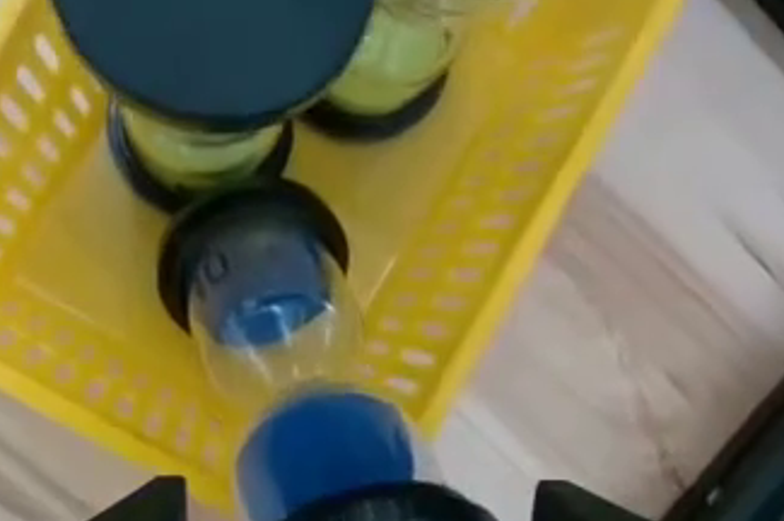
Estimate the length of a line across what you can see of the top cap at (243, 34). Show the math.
True size ≈ 4.1 cm
Edges: (68, 34), (360, 34)
Size in the image = 360 - 68 = 292 px
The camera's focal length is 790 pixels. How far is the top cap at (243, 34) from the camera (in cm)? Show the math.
Depth = focal length × true size / size in the image = 790 × 4.1 / 292 = 11.1 cm
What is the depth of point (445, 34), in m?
0.16
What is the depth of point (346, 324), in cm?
15.6
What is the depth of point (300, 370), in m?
0.15
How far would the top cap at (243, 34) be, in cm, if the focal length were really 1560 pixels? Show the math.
Depth = focal length × true size / size in the image = 1560 × 4.1 / 292 = 21.9 cm
